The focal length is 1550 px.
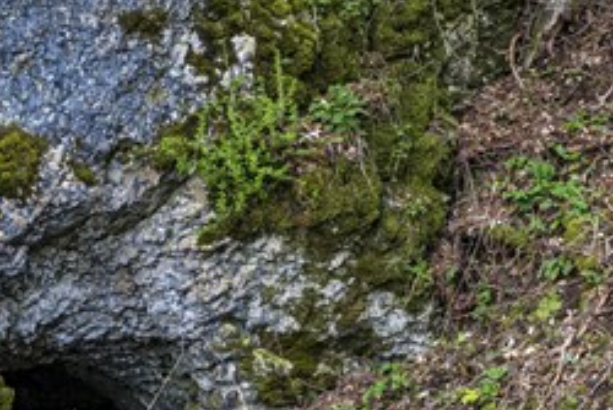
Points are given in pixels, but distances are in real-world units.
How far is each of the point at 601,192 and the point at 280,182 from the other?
2357 millimetres

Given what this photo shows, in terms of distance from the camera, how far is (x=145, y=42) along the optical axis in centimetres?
1126

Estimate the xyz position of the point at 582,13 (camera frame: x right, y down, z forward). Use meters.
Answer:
(2.30, -1.60, 12.82)

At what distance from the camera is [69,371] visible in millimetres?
12015

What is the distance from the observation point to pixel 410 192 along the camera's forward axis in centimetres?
1164

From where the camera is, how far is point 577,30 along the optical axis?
12.7m

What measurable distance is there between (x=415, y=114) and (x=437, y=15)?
0.90m

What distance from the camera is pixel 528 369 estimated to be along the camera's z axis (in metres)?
10.4

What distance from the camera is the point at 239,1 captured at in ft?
37.9

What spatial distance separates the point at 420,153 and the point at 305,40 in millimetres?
1212

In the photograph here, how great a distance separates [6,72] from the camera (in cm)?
1103

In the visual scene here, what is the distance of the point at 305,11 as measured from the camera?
11848mm

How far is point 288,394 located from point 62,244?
6.33 feet

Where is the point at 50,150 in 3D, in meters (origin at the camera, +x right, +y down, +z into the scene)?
(-1.75, -0.37, 10.90)

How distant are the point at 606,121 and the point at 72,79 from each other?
3993 mm

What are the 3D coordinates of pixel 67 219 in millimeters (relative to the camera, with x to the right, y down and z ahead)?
(-1644, 105, 10939)

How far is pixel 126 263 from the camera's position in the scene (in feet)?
36.7

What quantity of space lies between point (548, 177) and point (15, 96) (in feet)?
12.7
